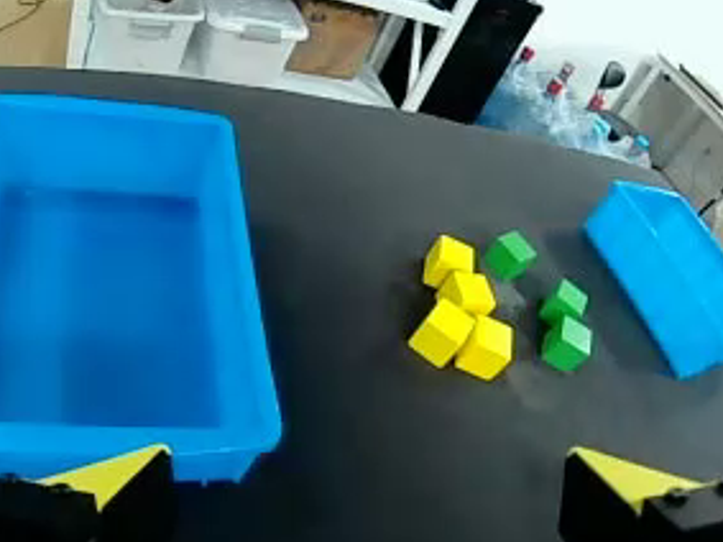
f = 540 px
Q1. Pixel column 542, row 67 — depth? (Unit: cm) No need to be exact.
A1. 231

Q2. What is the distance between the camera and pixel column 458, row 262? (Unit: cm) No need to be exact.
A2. 41

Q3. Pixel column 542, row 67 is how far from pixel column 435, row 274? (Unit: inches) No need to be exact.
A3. 90

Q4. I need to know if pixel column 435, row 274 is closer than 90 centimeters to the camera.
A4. yep

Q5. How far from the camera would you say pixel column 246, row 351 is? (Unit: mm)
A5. 238

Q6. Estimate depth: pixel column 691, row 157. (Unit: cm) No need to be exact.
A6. 250

